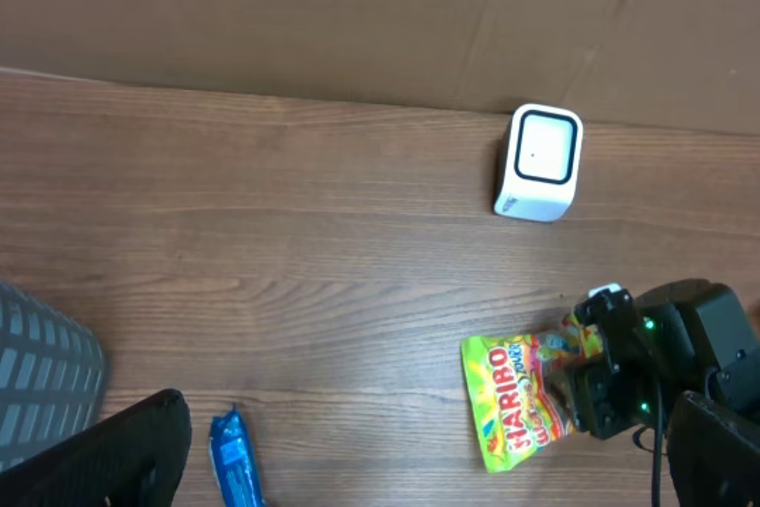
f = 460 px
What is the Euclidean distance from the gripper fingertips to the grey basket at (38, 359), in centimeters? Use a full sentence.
The gap from the gripper tips to the grey basket at (38, 359) is around 37.2 centimeters.
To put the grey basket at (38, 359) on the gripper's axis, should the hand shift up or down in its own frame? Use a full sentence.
For pointing at the grey basket at (38, 359), the required vertical shift in the gripper frame is down.
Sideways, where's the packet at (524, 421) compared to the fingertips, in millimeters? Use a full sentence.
Lining my fingers up with the packet at (524, 421) takes a sideways move of 108 millimeters to the right.
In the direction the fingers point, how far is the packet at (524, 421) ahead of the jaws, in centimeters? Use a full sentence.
The approach depth from the fingertips to the packet at (524, 421) is about 30.1 centimeters.
